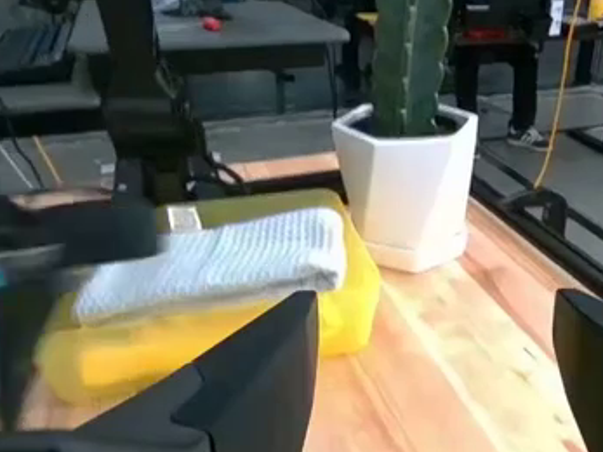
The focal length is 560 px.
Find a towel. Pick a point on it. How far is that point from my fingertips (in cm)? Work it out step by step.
Where the fingertips would meet: at (442, 313), depth ≈ 10.9 cm
Towel: at (237, 265), depth ≈ 42.8 cm
Forward = object depth − fingertip depth = 42.8 − 10.9 = 31.9 cm
Right of the fingertips ≈ -12.5 cm
Down from the fingertips ≈ 1.8 cm
Straight-line distance = √(forward² + right² + down²) = √(31.9² + (-12.5)² + 1.8²) = 34.3 cm
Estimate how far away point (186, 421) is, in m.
0.059
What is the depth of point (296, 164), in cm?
81.7
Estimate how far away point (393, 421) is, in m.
0.401
